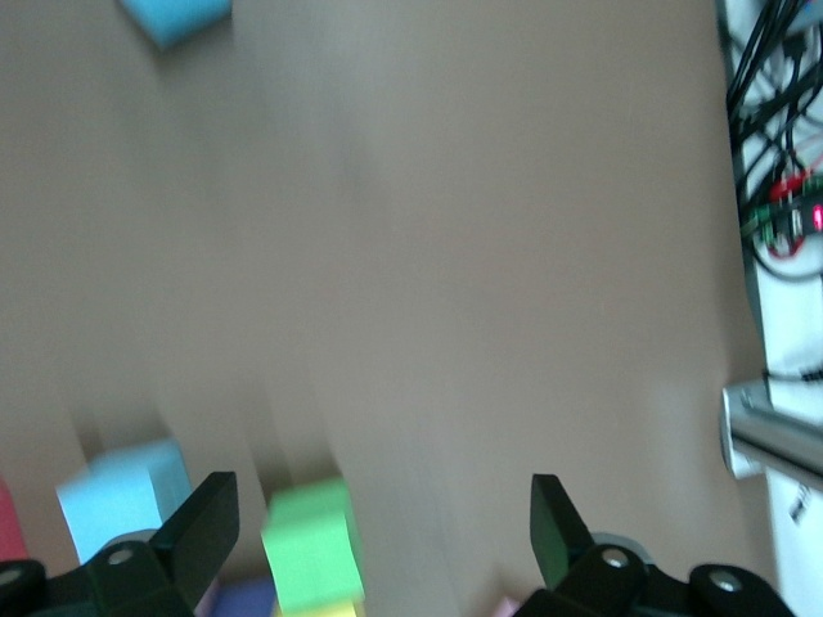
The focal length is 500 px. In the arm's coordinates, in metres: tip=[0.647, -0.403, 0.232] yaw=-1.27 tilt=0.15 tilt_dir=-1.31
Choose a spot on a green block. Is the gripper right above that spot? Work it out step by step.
Green block: pixel (310, 532)
Spot straight below the gripper: (358, 364)
Gap right in the image ~ -0.037 m
Gap up in the image ~ -0.104 m
Image right, in the arm's axes = (cos(yaw), sin(yaw)) = (cos(-1.27), sin(-1.27)) = (0.296, -0.955)
Image up, in the arm's axes = (-sin(yaw), cos(yaw)) = (0.955, 0.296)
Move = gap right * image right + gap up * image up = -0.037 * (0.296, -0.955) + (-0.104) * (0.955, 0.296) = (-0.110, 0.005) m
New position = tip + move = (0.647, -0.403) + (-0.110, 0.005) = (0.537, -0.398) m
Distance to move = sqrt((-0.110)**2 + 0.005**2) = 0.110 m
Lined up (within 0.02 m)? 0.110 >= 0.02, so no
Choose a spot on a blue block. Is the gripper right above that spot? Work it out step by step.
Blue block: pixel (133, 487)
Spot straight below the gripper: (358, 364)
Gap right in the image ~ -0.154 m
Gap up in the image ~ -0.066 m
Image right, in the arm's axes = (cos(yaw), sin(yaw)) = (cos(-1.27), sin(-1.27)) = (0.296, -0.955)
Image up, in the arm's axes = (-sin(yaw), cos(yaw)) = (0.955, 0.296)
Move = gap right * image right + gap up * image up = -0.154 * (0.296, -0.955) + (-0.066) * (0.955, 0.296) = (-0.109, 0.128) m
New position = tip + move = (0.647, -0.403) + (-0.109, 0.128) = (0.538, -0.275) m
Distance to move = sqrt((-0.109)**2 + 0.128**2) = 0.168 m
Lined up (within 0.02 m)? 0.168 >= 0.02, so no
